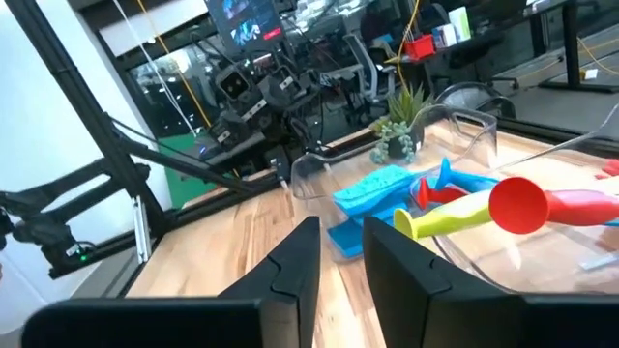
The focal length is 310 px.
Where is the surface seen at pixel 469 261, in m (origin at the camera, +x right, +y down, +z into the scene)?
(0.161, 0.090, 0.325)

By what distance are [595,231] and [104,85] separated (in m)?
3.77

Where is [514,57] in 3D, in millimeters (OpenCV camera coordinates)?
(2352, -1389, 3677)

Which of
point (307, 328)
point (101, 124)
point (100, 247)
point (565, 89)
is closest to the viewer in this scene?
point (307, 328)

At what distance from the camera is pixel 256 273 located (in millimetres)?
66

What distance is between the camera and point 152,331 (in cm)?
3.5

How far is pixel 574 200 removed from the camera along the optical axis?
0.583 feet

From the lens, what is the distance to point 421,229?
20.7 centimetres

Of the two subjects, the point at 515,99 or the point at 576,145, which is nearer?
the point at 576,145

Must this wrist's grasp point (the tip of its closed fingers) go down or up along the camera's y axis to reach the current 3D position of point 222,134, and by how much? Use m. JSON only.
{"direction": "up", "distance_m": 0.090}

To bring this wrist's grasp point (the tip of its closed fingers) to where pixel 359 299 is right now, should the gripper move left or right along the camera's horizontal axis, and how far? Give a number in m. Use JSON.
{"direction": "right", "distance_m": 0.037}

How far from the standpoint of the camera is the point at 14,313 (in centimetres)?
248.0

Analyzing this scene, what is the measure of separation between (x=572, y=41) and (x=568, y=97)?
1.549ft

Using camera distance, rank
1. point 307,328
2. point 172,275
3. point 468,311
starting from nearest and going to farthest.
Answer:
1. point 468,311
2. point 307,328
3. point 172,275

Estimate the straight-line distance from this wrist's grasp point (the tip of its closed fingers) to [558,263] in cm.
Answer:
28.1

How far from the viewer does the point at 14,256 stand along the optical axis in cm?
243.4

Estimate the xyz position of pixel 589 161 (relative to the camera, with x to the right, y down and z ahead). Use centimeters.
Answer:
(34.8, -1.6, 39.4)

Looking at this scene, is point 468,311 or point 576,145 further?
point 576,145

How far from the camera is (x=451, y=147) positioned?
0.58 meters

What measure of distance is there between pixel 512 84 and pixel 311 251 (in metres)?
3.96

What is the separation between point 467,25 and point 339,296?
239.8cm

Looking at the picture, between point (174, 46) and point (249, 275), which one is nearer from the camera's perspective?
point (249, 275)

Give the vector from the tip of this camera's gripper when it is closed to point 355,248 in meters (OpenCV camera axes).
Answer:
(0.040, 0.076, 0.289)

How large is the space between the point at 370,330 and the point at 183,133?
12.283ft

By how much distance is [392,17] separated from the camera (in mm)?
3064

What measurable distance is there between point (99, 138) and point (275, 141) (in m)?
0.37

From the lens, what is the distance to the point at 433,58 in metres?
2.23
